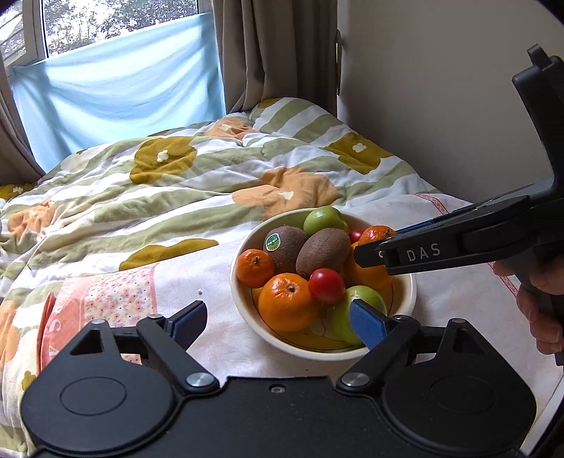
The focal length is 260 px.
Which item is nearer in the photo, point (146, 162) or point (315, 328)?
point (315, 328)

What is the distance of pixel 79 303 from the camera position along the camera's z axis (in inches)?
10.56

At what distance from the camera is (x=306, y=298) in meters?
0.228

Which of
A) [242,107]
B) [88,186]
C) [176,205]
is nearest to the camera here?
[176,205]

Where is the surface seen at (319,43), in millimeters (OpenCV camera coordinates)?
(211, -1032, 1043)

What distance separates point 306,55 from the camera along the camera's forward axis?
3.512ft

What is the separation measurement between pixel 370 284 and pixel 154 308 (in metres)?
0.238

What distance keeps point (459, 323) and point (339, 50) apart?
1448 mm

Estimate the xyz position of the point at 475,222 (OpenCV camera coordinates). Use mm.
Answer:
(80, -9, 84)

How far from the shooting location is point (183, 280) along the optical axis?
0.301 metres

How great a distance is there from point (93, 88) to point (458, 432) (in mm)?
1558

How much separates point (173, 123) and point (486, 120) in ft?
4.655

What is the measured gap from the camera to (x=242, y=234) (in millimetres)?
597

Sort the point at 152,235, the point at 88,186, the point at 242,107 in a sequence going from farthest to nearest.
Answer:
the point at 242,107 → the point at 88,186 → the point at 152,235

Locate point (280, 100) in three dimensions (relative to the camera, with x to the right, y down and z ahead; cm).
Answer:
(1.1, -63.1, 102.7)

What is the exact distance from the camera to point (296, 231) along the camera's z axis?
0.289 metres

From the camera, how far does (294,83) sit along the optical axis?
1102 mm

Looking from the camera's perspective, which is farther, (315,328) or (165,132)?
(165,132)

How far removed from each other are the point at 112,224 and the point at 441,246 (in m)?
0.767

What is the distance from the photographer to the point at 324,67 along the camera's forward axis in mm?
1132

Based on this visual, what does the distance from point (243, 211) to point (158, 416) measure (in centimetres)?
60.6

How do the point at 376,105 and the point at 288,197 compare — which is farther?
the point at 376,105

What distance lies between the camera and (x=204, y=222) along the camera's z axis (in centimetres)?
62.1
